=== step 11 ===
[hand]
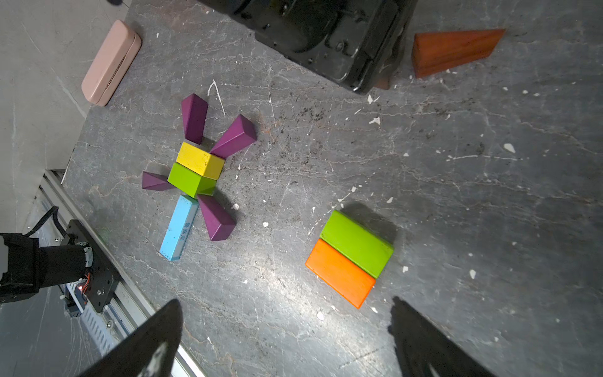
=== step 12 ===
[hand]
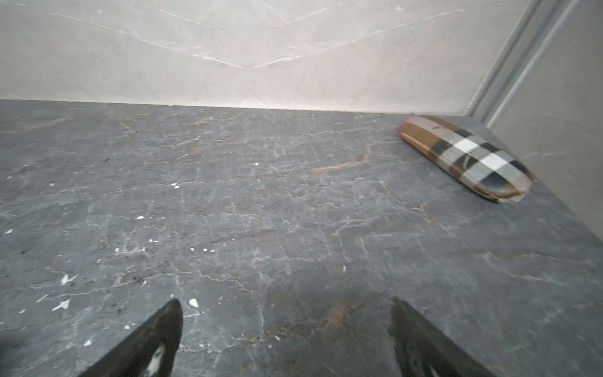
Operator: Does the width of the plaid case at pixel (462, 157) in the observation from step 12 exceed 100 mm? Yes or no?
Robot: no
